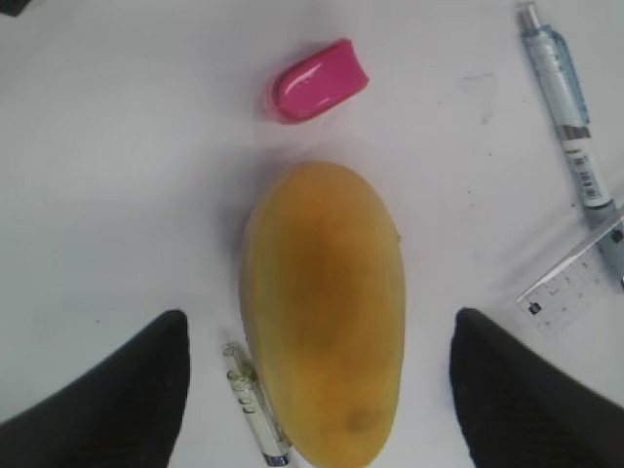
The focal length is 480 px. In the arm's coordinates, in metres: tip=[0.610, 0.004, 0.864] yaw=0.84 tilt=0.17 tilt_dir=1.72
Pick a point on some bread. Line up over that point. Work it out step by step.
Bread: at (327, 312)
Going straight down, the gripper lands at: (309, 294)
Gap right in the picture ≈ 0.006 m
Gap up in the picture ≈ -0.007 m
Picture right, in the arm's axes = (cos(yaw), sin(yaw)) = (cos(0.84), sin(0.84)) = (0.667, 0.745)
Picture up, in the arm's axes = (-sin(yaw), cos(yaw)) = (-0.745, 0.667)
Move = gap right · picture right + gap up · picture up = 0.006 · (0.667, 0.745) + (-0.007) · (-0.745, 0.667) = (0.009, 0.000) m
Target = tip + move = (0.610, 0.004) + (0.009, 0.000) = (0.619, 0.004) m
Distance to move = √(0.009² + 0.000²) = 0.009 m
Lined up already (within 0.02 m)? 0.009 < 0.02, so yes
